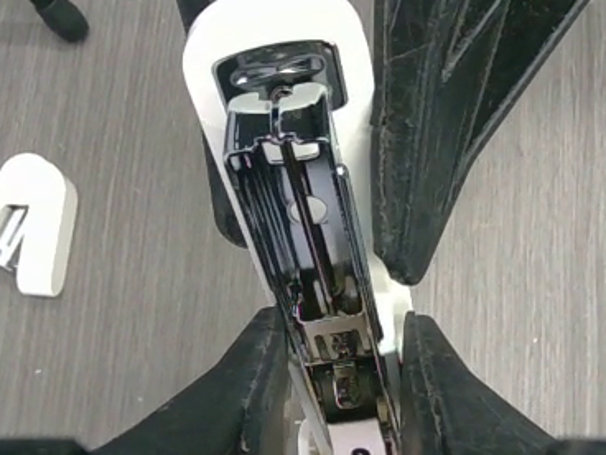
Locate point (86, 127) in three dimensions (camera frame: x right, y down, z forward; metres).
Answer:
(-0.115, -0.053, 0.390)

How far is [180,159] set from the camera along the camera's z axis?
0.383 metres

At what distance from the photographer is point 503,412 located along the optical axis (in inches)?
3.49

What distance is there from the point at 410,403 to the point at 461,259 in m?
0.272

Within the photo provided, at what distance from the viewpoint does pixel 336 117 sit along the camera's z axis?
11.3 centimetres

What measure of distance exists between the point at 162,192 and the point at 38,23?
12.2cm

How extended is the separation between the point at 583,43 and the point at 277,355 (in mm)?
337

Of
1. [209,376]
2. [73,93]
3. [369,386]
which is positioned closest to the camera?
[209,376]

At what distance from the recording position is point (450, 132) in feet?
0.411

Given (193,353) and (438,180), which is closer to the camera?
(438,180)

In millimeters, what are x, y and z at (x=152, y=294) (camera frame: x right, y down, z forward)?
(-76, 34, 366)

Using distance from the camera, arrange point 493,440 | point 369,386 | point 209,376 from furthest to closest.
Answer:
1. point 369,386
2. point 209,376
3. point 493,440

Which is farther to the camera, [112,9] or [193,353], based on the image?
[112,9]

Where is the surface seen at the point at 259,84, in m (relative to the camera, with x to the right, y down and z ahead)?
(-0.007, -0.022, 0.112)

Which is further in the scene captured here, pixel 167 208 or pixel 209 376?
pixel 167 208

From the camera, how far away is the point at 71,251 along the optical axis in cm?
37.4

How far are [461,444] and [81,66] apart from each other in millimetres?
368

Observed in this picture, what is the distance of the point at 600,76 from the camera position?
15.03 inches

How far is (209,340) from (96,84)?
0.503 feet

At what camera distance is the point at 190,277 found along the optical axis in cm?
36.7

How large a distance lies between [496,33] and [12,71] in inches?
13.04

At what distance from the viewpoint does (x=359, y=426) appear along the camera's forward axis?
0.142m

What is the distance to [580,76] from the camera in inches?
15.05
